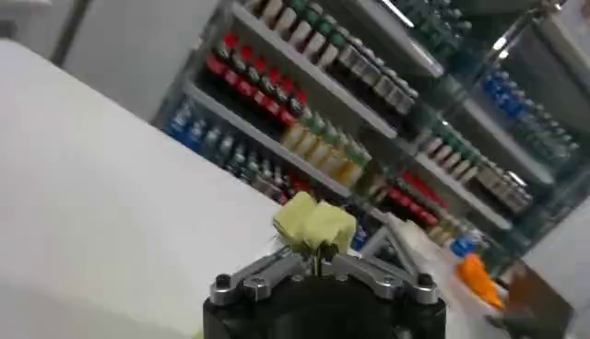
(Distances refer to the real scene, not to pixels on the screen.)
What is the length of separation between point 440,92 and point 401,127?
0.220 metres

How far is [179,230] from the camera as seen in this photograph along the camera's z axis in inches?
15.61

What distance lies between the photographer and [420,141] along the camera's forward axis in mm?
1295

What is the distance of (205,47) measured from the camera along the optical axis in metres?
1.099

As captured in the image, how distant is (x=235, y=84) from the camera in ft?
4.023

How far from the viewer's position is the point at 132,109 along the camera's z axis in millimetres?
1736

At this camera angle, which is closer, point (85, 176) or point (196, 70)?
point (85, 176)

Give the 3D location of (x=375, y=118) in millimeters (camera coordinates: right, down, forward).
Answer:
(352, -244, 1348)

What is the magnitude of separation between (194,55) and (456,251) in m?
1.172

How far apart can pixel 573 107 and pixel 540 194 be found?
51.1 centimetres

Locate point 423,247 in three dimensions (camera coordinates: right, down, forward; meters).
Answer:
(0.526, 0.305, 1.250)

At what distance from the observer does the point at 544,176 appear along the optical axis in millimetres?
1692

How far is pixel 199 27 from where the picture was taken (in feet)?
5.210

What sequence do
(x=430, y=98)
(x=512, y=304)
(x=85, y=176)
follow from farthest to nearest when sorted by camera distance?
(x=430, y=98), (x=512, y=304), (x=85, y=176)

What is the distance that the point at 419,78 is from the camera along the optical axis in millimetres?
1508

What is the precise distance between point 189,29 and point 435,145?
4.587 ft

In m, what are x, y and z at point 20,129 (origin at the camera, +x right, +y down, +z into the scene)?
(-0.328, -0.052, 0.360)

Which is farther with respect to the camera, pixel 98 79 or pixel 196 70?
pixel 98 79

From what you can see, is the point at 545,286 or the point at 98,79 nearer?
the point at 545,286

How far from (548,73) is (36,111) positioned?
2.102 metres

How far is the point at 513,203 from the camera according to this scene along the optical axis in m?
1.700

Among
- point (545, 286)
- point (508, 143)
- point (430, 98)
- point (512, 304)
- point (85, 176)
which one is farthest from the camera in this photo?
point (508, 143)

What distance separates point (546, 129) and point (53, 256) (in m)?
2.055
